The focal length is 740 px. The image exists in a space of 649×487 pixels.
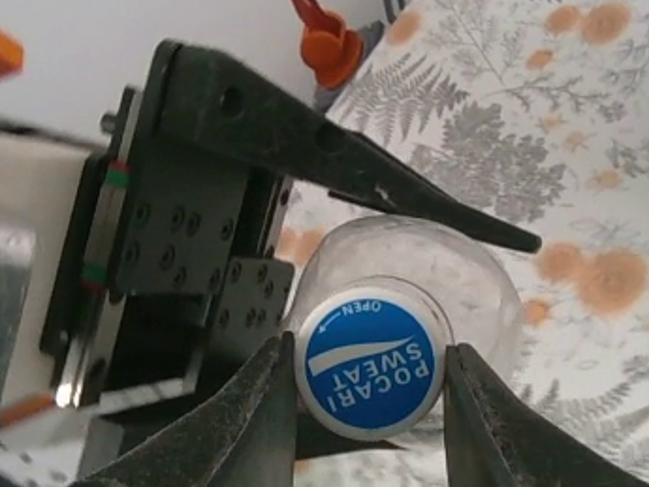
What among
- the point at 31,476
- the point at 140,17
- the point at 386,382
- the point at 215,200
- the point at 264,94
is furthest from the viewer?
the point at 140,17

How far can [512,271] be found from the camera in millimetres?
515

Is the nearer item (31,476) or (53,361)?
(53,361)

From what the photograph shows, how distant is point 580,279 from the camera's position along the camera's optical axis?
47.8 centimetres

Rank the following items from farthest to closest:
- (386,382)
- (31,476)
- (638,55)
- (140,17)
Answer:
1. (140,17)
2. (638,55)
3. (31,476)
4. (386,382)

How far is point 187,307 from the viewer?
0.219m

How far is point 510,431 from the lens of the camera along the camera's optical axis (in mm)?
95

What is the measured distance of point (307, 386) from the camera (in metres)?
0.135

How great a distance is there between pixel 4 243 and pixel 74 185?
2.03 inches

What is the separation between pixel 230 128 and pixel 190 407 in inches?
2.91

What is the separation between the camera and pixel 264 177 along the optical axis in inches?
9.21

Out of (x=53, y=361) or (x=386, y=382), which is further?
(x=53, y=361)

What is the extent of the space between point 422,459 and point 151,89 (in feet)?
0.386

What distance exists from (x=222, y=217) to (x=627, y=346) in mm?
319

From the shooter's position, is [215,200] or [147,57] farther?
[147,57]

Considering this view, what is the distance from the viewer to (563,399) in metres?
0.448

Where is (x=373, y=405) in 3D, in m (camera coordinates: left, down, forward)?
(-0.007, 0.023, 0.105)

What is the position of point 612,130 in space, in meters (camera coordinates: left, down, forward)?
(-0.205, -0.080, 0.513)

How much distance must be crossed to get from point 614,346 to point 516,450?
15.27 inches

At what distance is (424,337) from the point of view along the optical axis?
135 mm

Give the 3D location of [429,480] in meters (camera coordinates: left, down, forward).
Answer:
(-0.011, 0.025, 0.078)

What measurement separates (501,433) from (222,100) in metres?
0.112

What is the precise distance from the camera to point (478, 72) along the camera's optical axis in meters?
0.629
